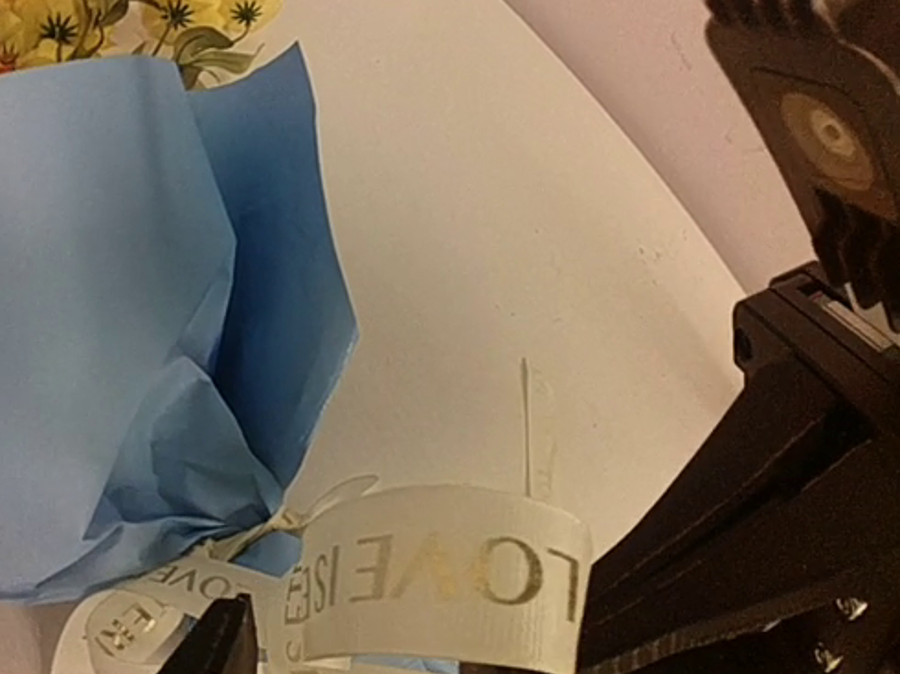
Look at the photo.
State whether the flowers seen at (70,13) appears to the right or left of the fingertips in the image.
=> left
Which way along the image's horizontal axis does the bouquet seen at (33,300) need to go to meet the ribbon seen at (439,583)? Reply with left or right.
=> right
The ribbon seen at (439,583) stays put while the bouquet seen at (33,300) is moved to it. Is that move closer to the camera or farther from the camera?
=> closer
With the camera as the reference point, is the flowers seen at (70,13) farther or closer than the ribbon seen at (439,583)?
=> farther
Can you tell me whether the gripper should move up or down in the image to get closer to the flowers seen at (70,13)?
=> up
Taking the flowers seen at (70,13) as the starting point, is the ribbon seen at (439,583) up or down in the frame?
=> down
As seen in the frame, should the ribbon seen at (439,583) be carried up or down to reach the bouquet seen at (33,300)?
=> up
